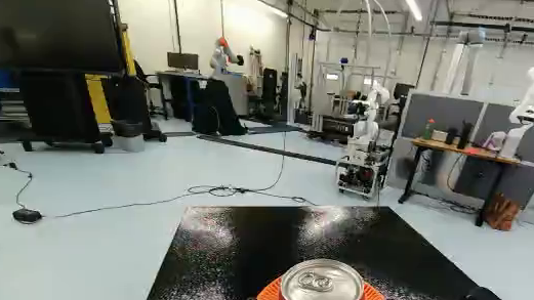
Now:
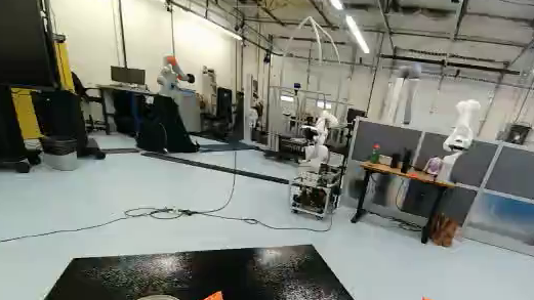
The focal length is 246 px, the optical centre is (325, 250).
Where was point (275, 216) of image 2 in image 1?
[321, 195]
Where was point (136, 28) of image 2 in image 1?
[189, 12]
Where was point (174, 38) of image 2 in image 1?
[223, 20]
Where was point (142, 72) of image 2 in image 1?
[196, 56]
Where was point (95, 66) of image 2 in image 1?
[154, 52]
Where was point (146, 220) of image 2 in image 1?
[206, 196]
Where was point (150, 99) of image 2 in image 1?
[203, 84]
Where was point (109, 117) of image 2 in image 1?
[166, 102]
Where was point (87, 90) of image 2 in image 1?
[147, 77]
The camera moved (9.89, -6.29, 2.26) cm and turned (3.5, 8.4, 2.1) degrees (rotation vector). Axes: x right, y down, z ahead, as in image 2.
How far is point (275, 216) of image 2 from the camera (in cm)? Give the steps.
In image 1: (321, 195)
Lens distortion: small
With the camera's turn undone = (321, 195) rotated by (-3.5, -8.4, -2.1) degrees = (283, 211)
Parallax in x = 283 - 275 = 8 px, too small to triangulate
Depth ≈ 287.9 cm
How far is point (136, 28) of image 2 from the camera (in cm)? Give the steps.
In image 1: (189, 12)
Lens distortion: too large to triangulate
Depth ≈ 514.3 cm
